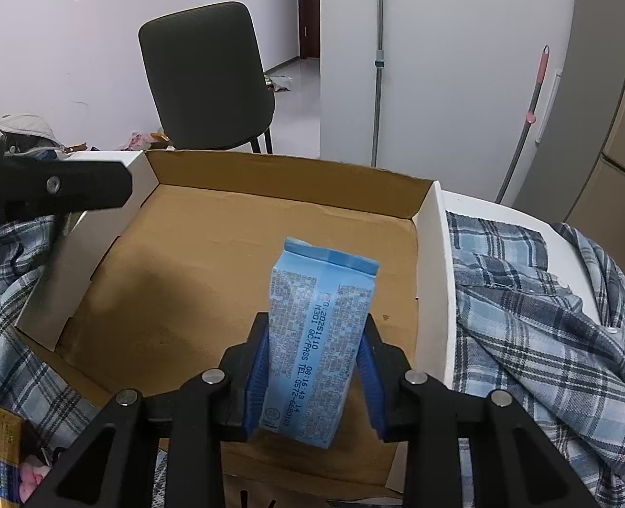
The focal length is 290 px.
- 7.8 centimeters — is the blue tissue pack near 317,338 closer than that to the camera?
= Nope
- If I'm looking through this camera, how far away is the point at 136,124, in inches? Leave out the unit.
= 62.1
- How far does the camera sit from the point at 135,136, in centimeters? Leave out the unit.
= 145.8
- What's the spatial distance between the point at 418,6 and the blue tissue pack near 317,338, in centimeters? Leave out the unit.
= 113.9
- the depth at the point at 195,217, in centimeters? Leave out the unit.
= 21.4
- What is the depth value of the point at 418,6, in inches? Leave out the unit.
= 27.8
